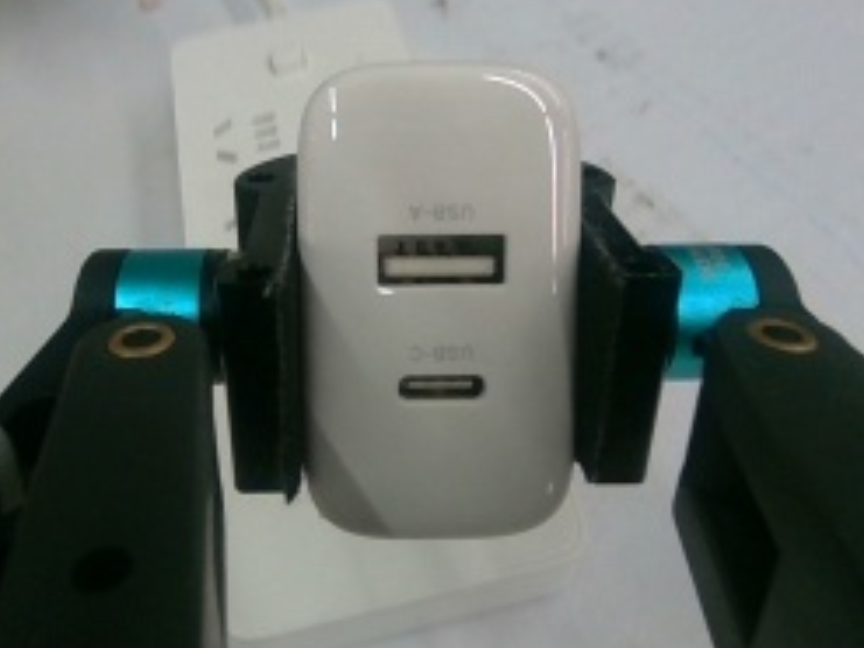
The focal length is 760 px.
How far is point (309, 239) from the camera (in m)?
0.093
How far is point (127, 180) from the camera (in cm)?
29.3
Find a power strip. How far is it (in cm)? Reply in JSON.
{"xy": [250, 71], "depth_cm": 27.5}
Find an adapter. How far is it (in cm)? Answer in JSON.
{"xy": [435, 218], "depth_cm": 9.1}
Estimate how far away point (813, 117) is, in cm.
27.1
